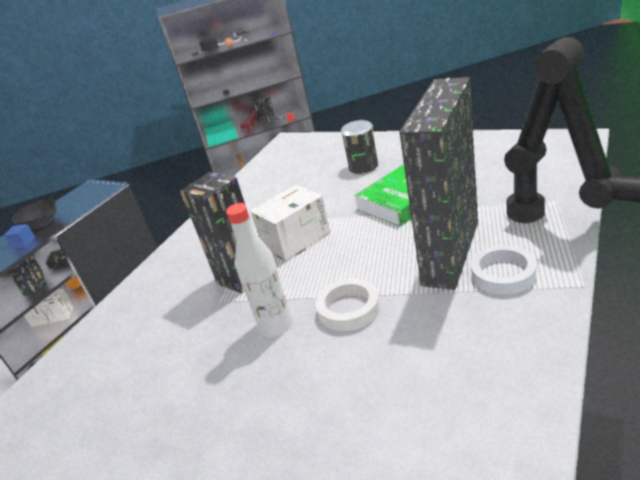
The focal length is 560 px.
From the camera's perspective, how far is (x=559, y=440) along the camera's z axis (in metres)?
0.661

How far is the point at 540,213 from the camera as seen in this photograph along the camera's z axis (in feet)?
3.337

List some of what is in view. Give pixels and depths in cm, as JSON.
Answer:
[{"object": "box", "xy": [441, 181], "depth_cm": 80.8}, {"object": "bottle", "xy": [259, 276], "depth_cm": 85.0}]

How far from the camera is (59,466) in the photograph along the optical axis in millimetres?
785

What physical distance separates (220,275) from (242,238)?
0.236 m

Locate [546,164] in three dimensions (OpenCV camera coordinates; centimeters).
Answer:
(48.5, -16.2, 119.1)

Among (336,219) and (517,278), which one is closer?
(517,278)

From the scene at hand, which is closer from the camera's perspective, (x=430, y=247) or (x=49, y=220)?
(x=430, y=247)

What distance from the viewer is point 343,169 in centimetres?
137.2

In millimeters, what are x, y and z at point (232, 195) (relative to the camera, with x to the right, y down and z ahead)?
(-151, -77, 961)

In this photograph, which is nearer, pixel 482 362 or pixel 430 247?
pixel 482 362

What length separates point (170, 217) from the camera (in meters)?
3.384

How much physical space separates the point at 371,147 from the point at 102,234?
3.560 feet

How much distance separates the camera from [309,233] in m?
1.099

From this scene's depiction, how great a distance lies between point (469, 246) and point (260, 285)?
38.9 cm

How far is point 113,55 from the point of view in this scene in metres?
3.785

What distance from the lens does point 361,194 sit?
3.851 ft

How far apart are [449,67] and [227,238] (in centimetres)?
397.8
